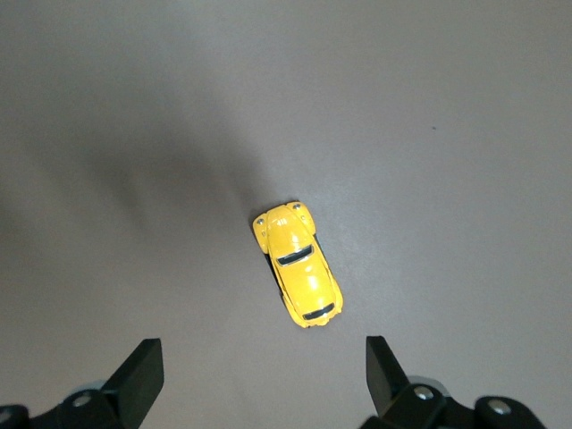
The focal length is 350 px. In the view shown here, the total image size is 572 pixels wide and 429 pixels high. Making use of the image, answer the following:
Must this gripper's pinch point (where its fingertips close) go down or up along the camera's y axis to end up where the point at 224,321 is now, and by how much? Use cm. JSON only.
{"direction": "down", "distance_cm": 3.1}

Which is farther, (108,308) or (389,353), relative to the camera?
(108,308)

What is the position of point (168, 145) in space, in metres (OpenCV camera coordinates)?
(-0.097, -0.057, 0.279)

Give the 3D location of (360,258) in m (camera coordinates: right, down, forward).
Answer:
(0.063, 0.037, 0.302)

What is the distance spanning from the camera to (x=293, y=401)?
0.31 meters

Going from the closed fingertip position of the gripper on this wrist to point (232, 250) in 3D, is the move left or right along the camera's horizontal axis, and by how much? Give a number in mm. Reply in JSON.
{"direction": "left", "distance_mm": 36}

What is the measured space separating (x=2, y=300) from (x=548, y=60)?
503 millimetres

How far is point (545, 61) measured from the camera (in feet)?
0.98

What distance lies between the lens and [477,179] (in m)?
0.30

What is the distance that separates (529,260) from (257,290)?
0.818 feet

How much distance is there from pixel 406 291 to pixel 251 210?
0.509 ft

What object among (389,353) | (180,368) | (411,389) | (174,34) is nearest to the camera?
(411,389)

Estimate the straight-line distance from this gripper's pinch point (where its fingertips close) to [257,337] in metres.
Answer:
0.15

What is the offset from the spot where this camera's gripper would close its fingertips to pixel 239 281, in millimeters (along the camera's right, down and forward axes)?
(-31, -3, 131)

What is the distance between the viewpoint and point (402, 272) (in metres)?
0.31

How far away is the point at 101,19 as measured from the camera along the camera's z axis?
266 millimetres

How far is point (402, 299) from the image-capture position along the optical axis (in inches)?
12.15

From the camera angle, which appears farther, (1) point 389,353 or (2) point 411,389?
(1) point 389,353

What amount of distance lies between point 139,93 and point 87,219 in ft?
0.36

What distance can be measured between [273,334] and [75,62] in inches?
10.77

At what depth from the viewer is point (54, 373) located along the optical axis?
0.29 metres

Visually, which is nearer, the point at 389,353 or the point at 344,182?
the point at 389,353

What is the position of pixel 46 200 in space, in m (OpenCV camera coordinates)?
(-0.194, -0.012, 0.275)

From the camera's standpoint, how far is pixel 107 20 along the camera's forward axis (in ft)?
0.87

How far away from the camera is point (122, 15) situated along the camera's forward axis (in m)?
0.27

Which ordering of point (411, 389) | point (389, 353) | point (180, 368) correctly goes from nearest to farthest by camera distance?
point (411, 389)
point (389, 353)
point (180, 368)

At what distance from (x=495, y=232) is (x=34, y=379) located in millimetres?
418
